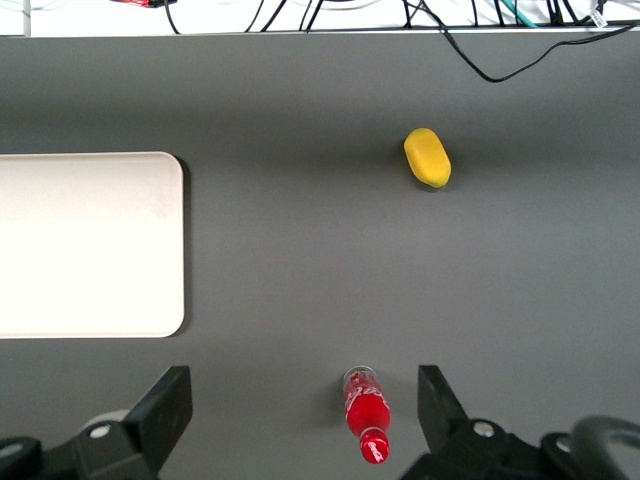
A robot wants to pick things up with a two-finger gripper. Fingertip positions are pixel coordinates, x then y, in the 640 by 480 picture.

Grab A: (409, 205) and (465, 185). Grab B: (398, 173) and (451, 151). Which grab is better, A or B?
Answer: B

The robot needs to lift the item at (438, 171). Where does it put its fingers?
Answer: [[401, 170], [448, 153]]

